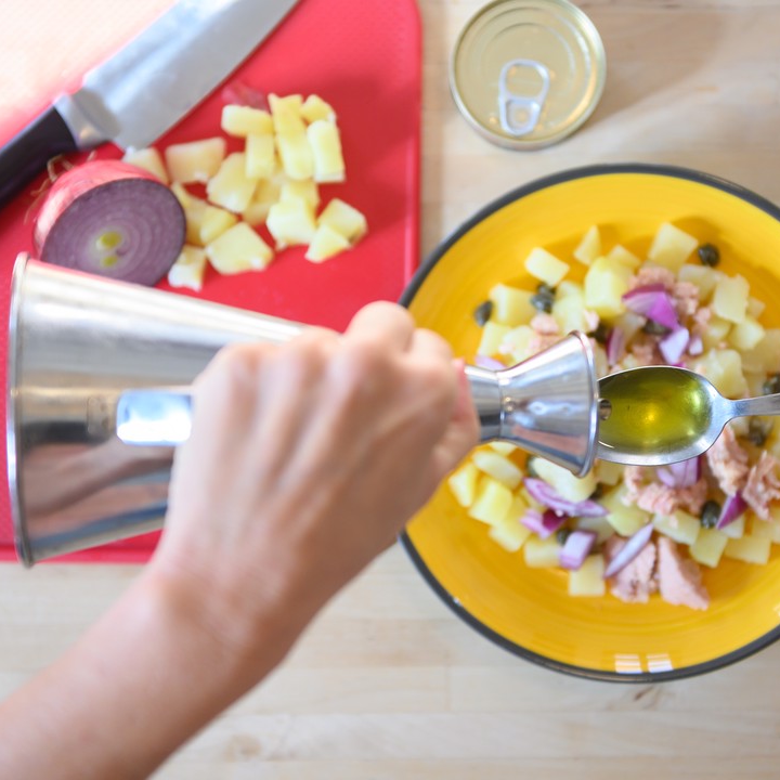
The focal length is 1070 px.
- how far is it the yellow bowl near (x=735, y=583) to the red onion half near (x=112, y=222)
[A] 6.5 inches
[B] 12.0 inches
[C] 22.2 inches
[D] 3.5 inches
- B
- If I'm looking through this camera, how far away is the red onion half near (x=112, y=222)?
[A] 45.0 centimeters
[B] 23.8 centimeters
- A
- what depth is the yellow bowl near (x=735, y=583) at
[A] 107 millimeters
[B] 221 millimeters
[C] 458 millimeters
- C
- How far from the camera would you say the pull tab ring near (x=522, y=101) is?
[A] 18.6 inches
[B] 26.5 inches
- A
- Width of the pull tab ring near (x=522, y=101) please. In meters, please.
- 0.020 meters.
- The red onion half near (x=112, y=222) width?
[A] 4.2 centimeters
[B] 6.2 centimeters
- B
